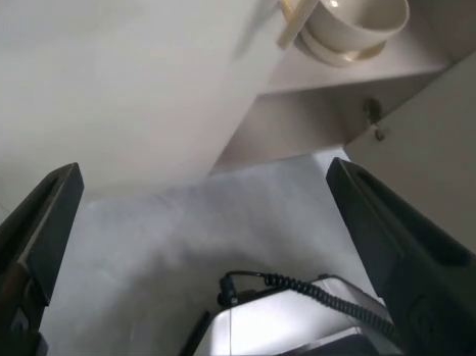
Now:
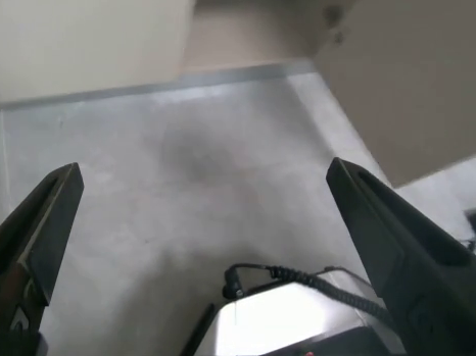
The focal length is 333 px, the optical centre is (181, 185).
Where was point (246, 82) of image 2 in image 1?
[274, 164]
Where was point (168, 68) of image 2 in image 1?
[197, 174]
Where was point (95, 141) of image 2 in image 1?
[112, 245]
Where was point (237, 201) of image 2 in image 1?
hidden
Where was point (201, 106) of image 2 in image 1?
[226, 196]
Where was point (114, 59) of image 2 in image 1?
[141, 178]
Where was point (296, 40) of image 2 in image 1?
[330, 125]
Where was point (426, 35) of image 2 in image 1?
out of view
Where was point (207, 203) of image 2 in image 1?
hidden
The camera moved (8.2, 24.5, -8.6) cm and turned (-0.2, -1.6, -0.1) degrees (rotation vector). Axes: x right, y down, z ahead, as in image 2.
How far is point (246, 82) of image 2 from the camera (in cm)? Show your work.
Same point in image 1: (274, 164)
Lens distortion: small
Corrected for the turn = (274, 164) rotated by (0.2, 1.6, 0.1) degrees = (284, 163)
Parallax in y = 163 - 82 = 81 px
Pixels from centre = 163 - 185 = -22 px
Depth = (focal length * move down - pixels from centre * move ahead) / parallax = (333 * 24.5 - (-22) * (-8.6)) / 81 = (8158.5 - 189.2) / 81 = 7969.3 / 81 = 98.4 cm
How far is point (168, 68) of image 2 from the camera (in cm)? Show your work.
Same point in image 1: (197, 174)
Lens distortion: small
Corrected for the turn = (197, 174) rotated by (0.2, 1.6, 0.1) degrees = (206, 173)
Parallax in y = 173 - 68 = 105 px
Pixels from centre = 173 - 185 = -12 px
Depth = (focal length * move down - pixels from centre * move ahead) / parallax = (333 * 24.5 - (-12) * (-8.6)) / 105 = (8158.5 - 103.2) / 105 = 8055.3 / 105 = 76.7 cm
